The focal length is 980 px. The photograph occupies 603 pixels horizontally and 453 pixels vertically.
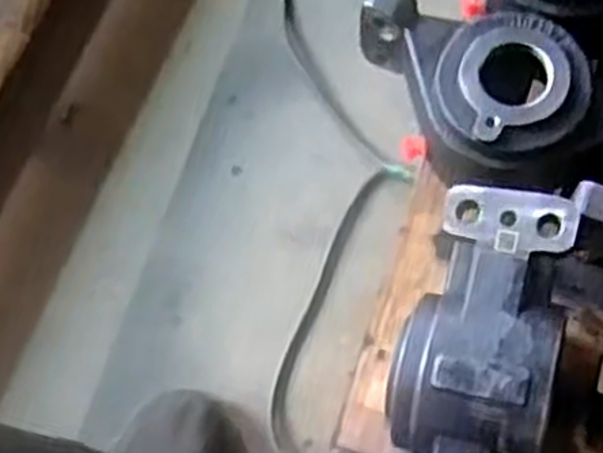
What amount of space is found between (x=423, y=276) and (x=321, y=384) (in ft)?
0.482

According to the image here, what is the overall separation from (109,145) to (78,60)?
8.0 centimetres

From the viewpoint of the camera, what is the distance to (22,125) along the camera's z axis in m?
0.873

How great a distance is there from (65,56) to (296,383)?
0.354m

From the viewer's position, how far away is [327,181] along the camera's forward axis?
0.824 metres

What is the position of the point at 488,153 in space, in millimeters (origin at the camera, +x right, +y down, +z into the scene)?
(118, -46, 612)

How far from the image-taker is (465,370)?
551mm

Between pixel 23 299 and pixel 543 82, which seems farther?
pixel 23 299

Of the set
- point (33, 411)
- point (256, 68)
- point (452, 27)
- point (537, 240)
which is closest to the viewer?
point (537, 240)

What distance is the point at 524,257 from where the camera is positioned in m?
0.580

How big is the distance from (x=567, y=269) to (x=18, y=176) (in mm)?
466

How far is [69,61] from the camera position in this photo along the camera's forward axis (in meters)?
0.893

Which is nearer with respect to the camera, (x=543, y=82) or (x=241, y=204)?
(x=543, y=82)

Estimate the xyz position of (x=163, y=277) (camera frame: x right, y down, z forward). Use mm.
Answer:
(-112, 43, 827)

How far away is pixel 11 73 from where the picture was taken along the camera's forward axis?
882 mm

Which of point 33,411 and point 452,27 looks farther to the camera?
point 33,411

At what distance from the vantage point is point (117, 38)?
89.9 cm

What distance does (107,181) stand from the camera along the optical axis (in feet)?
2.833

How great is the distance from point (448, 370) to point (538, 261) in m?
0.090

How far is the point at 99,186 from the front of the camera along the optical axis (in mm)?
871

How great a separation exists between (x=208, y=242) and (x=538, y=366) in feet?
1.200

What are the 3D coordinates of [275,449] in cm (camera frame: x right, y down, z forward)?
(-2.0, 17.2, 75.5)

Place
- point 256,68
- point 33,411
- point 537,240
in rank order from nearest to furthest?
point 537,240, point 33,411, point 256,68
